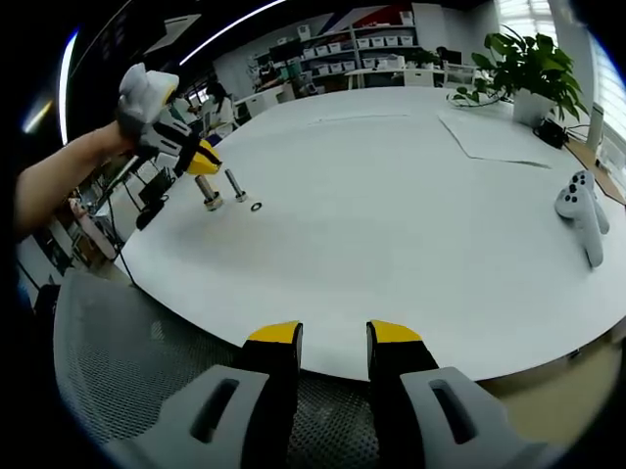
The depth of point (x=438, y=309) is 13.6 cm.
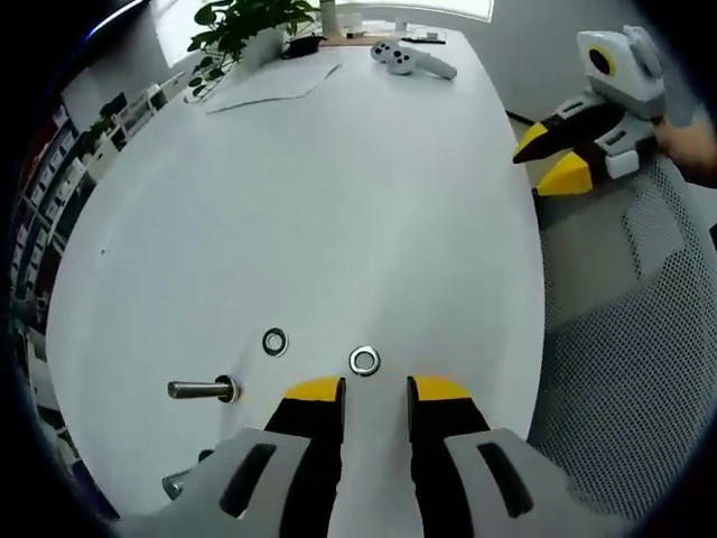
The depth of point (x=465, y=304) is 15.6 cm.
